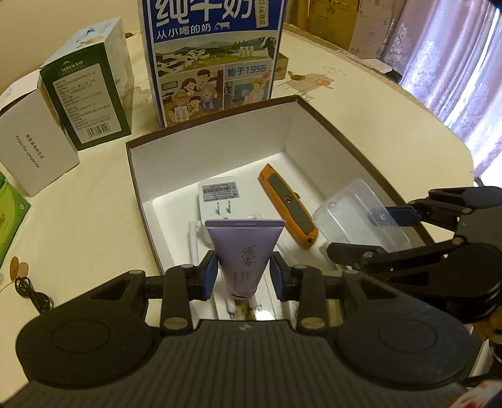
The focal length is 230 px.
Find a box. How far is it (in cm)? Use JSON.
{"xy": [88, 78], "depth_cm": 28.4}
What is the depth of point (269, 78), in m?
0.403
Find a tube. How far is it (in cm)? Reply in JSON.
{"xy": [244, 244], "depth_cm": 13.3}
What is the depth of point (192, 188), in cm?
34.5
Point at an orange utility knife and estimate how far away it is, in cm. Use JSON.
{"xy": [286, 201], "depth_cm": 32.3}
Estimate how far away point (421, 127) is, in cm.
53.4
